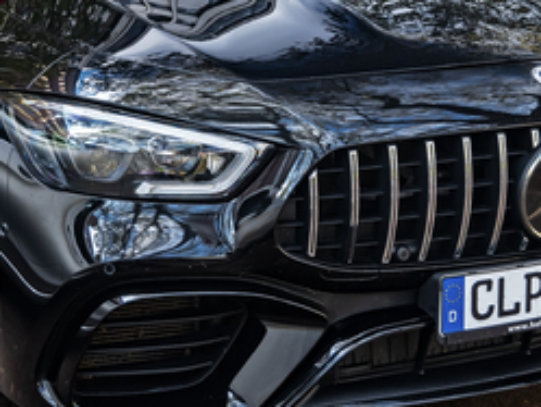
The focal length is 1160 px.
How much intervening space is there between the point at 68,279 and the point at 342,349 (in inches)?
22.1

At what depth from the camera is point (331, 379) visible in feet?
7.81

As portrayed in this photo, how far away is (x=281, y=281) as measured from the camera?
2.31 m

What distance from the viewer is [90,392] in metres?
2.40

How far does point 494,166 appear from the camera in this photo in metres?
2.41

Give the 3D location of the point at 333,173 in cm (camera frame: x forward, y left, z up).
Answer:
(230, -12, 6)

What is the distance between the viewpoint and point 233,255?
227 centimetres

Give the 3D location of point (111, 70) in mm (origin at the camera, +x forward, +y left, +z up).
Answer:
(2388, 329, 274)

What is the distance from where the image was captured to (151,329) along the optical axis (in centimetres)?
235

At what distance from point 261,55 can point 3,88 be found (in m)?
0.56

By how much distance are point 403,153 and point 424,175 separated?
63mm

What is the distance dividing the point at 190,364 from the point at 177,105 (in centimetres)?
52

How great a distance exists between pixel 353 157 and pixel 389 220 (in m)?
0.15

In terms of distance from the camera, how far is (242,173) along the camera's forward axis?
227 centimetres

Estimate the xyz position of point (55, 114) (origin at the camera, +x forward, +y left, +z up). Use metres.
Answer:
(2.36, 0.44, 0.18)

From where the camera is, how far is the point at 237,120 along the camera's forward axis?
229 centimetres

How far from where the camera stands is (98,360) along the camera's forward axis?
2.37 meters

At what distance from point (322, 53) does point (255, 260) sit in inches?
19.7
